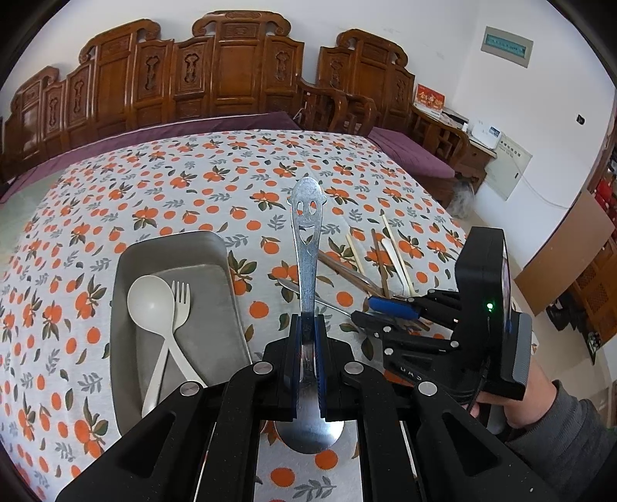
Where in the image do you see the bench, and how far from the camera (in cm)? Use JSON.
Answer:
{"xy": [238, 71], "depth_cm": 88.7}

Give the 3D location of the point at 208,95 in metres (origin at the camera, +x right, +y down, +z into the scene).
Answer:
(-0.512, -0.856, 0.914)

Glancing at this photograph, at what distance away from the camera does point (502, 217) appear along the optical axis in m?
1.281

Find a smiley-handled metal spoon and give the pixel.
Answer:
[307, 232]

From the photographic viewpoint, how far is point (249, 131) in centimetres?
59.1

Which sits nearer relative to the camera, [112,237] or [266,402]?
[266,402]

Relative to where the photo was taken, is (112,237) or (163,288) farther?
(112,237)

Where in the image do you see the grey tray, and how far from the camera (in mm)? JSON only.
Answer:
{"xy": [131, 255], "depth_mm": 203}

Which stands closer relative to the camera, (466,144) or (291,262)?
(291,262)

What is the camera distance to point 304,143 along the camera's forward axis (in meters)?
0.581

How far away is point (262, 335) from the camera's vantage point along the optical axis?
230 millimetres

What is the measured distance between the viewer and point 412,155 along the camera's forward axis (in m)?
0.986

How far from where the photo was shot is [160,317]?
0.200m

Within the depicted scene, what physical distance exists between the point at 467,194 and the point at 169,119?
1998 mm

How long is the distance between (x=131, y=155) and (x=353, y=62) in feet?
4.257

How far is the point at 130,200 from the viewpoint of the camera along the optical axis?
32.6cm

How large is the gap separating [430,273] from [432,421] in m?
0.328

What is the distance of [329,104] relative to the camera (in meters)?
0.765

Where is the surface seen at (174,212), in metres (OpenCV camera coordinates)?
(-0.210, -0.078, 0.323)

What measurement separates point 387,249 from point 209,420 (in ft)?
1.073
